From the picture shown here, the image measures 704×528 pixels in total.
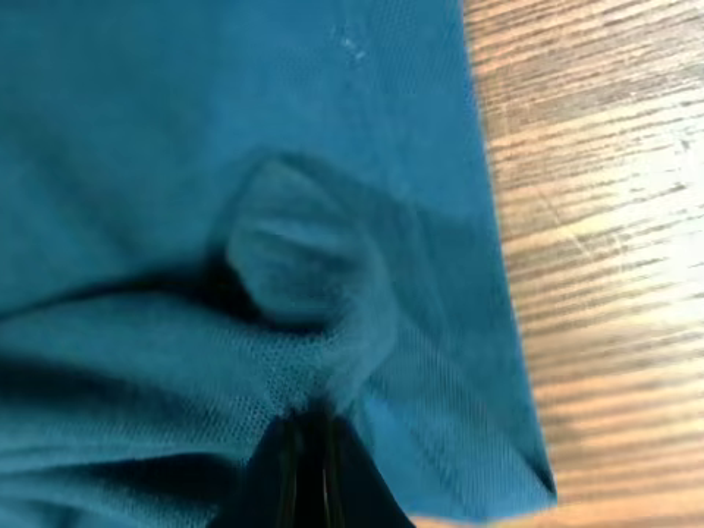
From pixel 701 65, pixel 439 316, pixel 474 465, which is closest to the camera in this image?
pixel 701 65

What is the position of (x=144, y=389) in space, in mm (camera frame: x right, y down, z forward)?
(-57, 34, 126)

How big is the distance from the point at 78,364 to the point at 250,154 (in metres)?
0.078

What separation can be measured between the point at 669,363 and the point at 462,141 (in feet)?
0.282

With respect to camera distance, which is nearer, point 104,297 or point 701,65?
point 701,65

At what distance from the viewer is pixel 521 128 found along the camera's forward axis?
105 millimetres

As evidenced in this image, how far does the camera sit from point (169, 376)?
12.4 cm

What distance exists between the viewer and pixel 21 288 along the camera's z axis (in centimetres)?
12.4

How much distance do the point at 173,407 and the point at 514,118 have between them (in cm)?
11.0

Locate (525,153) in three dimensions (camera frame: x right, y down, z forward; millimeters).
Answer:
(38, -24, 107)

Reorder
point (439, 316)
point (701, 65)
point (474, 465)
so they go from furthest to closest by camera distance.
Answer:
point (474, 465)
point (439, 316)
point (701, 65)

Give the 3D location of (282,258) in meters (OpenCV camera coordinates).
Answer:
(-0.017, -0.001, 0.114)

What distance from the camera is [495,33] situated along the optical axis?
3.77 inches

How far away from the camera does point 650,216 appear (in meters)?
0.113

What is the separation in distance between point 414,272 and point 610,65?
0.193 feet

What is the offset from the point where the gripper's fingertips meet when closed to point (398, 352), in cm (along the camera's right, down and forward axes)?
(1.9, -1.1, 3.1)

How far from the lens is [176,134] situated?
10.4 centimetres

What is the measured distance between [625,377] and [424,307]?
0.063m

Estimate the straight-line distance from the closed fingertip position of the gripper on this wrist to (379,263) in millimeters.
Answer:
42

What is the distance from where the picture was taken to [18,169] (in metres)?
0.109

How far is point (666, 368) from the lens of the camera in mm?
134

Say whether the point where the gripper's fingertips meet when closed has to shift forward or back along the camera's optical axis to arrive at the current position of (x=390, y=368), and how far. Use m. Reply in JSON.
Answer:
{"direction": "forward", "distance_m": 0.033}

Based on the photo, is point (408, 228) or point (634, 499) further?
point (634, 499)

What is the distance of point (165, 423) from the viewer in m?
0.126

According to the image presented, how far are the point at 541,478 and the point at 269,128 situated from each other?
13.1 centimetres

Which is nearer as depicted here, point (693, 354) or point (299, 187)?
point (299, 187)

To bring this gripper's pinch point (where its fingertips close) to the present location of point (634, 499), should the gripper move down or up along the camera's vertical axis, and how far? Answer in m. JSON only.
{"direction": "down", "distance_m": 0.042}
